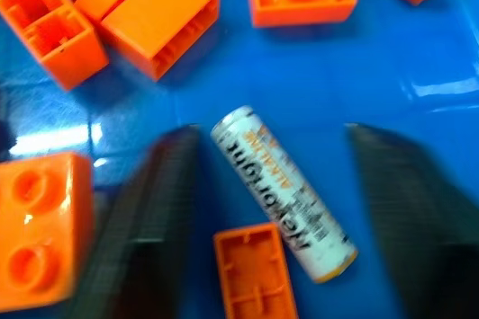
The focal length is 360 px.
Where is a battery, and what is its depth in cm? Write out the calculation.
Pixel: (325, 251)
Edges: (227, 116), (340, 272)
Size in the image = sqrt((340 - 227)^2 + (272 - 116)^2) = 193 px
True size ≈ 5.0 cm
Depth = focal length * true size / size in the image = 360 * 5.0 / 193 = 9.3 cm
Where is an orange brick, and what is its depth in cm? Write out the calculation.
Pixel: (14, 219)
Edges: (1, 163), (23, 308)
Size in the image = sqrt((23 - 1)^2 + (308 - 163)^2) = 147 px
True size ≈ 3.1 cm
Depth = focal length * true size / size in the image = 360 * 3.1 / 147 = 7.6 cm
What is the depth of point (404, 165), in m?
0.077
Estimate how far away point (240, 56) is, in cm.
11.4
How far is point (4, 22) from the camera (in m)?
0.113
